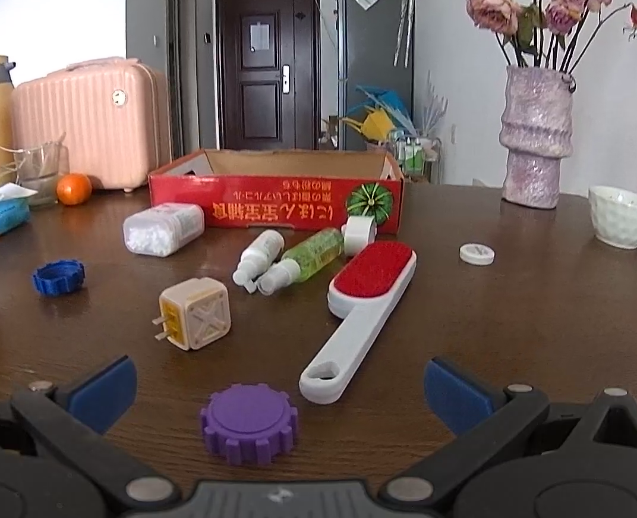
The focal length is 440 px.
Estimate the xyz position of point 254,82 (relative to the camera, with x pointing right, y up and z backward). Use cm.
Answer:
(-69.7, 196.7, -464.4)

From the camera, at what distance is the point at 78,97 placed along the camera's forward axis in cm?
66.5

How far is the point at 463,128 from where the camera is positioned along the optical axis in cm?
183.5

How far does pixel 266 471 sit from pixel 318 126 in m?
4.86

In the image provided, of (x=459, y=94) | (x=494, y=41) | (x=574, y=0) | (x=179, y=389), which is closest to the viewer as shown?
(x=179, y=389)

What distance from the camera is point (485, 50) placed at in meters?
1.46

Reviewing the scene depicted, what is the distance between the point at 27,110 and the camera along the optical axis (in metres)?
0.67

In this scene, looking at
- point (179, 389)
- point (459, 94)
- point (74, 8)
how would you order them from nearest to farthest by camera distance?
point (179, 389) < point (459, 94) < point (74, 8)

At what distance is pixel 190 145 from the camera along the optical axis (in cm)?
410.6

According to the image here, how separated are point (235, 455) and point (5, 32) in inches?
145.81

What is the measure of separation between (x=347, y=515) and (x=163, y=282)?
1.283 ft

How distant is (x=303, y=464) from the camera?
0.21 metres

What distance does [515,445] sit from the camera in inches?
2.83

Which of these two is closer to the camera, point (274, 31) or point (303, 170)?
point (303, 170)

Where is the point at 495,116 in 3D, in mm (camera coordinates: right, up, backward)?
(635, 499, -1431)

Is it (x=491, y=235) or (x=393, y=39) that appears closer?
(x=491, y=235)

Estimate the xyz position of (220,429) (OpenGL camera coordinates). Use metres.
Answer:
(-0.050, -0.089, -0.216)

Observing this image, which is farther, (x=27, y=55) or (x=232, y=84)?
(x=232, y=84)

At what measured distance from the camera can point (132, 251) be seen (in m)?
0.47

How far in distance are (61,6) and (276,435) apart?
3381mm

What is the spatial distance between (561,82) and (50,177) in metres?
0.89

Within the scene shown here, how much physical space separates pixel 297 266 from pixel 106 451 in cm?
33.6

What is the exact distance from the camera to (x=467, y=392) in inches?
4.21
